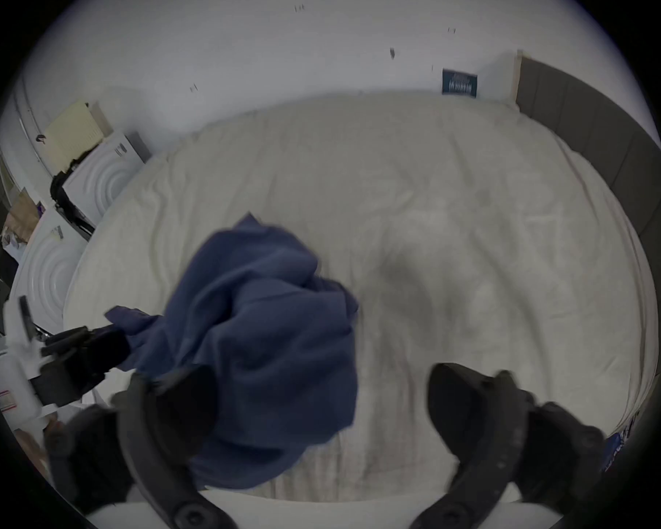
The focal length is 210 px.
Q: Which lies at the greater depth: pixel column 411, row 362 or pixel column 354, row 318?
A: pixel column 354, row 318
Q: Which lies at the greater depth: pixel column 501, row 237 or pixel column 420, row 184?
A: pixel column 420, row 184
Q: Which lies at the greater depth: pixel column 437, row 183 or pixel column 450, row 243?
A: pixel column 437, row 183
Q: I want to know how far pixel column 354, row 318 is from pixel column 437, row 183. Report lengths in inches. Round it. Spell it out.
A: nine inches
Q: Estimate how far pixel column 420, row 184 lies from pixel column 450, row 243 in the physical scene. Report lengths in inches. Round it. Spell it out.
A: four inches
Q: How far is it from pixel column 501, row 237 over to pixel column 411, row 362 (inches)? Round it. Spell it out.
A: eight inches
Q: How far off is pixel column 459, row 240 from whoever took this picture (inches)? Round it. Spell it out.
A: eight inches
